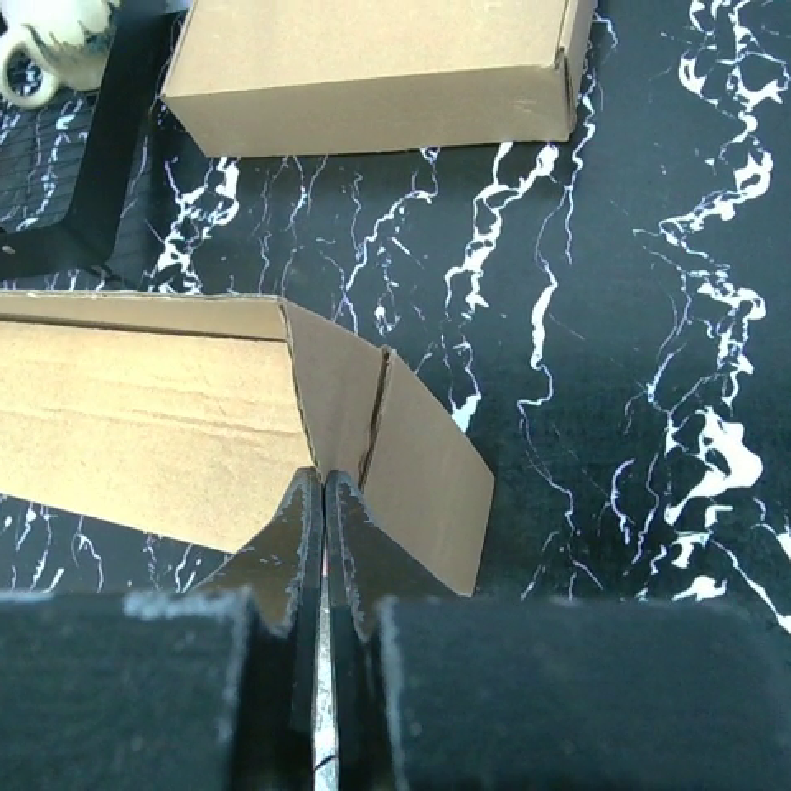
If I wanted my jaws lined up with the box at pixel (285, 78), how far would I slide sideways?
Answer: left: 2.5 centimetres
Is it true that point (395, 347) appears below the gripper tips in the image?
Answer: no
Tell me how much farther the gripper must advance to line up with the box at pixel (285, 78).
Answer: about 32.1 centimetres
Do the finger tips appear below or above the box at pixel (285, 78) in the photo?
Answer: below
